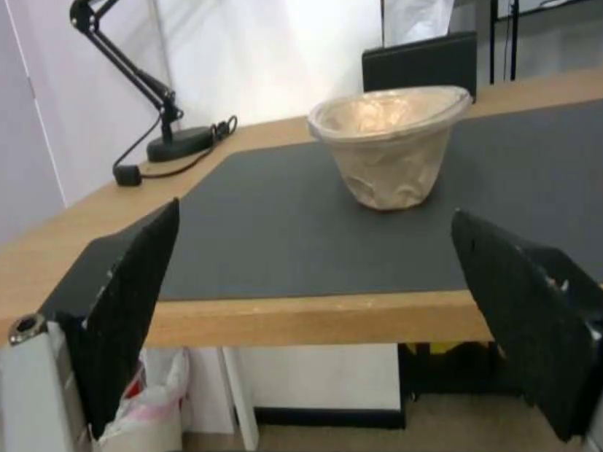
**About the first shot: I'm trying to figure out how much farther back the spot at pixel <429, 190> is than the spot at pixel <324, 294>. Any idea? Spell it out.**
seven centimetres

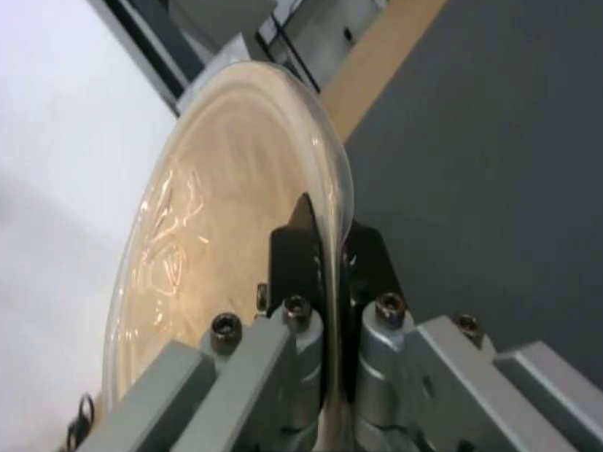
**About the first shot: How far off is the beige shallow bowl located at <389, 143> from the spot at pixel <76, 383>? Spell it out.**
twenty-three centimetres

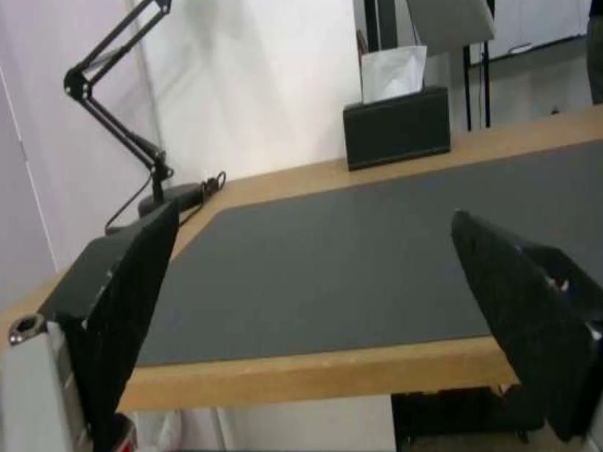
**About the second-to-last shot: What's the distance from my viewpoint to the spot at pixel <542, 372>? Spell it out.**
eight centimetres

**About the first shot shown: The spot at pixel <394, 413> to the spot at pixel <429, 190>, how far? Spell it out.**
ninety-three centimetres

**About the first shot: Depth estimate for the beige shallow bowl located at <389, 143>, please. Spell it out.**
twenty-six centimetres

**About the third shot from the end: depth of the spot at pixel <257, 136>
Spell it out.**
seventy-four centimetres

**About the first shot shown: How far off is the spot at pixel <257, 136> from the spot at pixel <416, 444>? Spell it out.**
eighty-five centimetres

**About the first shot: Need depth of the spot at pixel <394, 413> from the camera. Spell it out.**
one hundred twelve centimetres

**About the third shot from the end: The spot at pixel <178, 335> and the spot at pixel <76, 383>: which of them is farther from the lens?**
the spot at pixel <178, 335>

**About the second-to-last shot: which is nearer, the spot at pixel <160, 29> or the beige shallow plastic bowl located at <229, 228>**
the beige shallow plastic bowl located at <229, 228>

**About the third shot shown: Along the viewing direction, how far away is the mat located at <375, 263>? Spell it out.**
thirty-seven centimetres

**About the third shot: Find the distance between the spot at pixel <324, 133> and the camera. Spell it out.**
eighty-seven centimetres

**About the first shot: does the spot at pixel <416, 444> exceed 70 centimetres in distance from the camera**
yes

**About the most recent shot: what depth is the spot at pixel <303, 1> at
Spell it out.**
eighty-one centimetres

